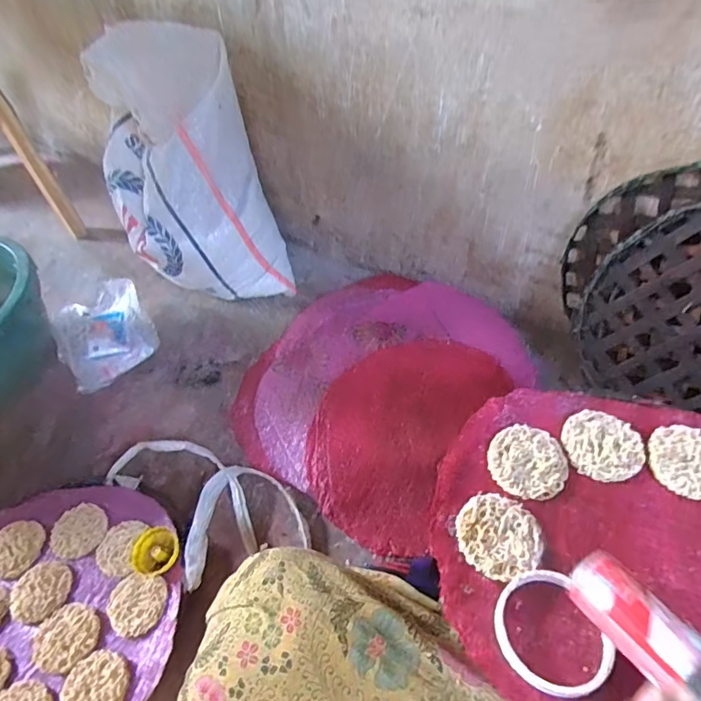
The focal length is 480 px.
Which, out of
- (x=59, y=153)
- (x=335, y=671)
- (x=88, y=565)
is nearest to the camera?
(x=335, y=671)

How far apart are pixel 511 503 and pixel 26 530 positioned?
26.69 inches

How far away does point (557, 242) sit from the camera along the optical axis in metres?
0.735

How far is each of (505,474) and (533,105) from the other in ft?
1.569

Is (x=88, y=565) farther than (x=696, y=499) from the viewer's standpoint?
Yes

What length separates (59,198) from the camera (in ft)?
3.758

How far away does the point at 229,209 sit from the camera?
882mm

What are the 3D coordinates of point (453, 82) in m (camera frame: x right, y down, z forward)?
(0.144, -0.374, 0.666)

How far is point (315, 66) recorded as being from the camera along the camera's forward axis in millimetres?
769

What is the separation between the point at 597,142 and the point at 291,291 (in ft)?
1.979

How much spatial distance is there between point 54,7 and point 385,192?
0.843 m

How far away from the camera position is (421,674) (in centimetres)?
42.2

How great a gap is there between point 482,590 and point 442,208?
611mm

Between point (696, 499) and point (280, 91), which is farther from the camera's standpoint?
point (280, 91)

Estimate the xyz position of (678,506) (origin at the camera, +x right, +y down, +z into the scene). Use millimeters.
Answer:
(304, 145, 444)

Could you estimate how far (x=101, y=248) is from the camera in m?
1.133

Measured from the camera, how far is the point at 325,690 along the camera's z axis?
41.3 cm

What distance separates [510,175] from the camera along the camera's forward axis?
71.4cm

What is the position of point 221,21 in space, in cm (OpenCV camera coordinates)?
(-22.1, -56.2, 81.6)

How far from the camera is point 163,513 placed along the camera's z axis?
2.344ft

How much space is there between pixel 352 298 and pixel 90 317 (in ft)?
1.708

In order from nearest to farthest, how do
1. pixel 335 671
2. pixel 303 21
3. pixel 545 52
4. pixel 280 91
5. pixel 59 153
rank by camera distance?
pixel 335 671 < pixel 545 52 < pixel 303 21 < pixel 280 91 < pixel 59 153

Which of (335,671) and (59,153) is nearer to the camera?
(335,671)
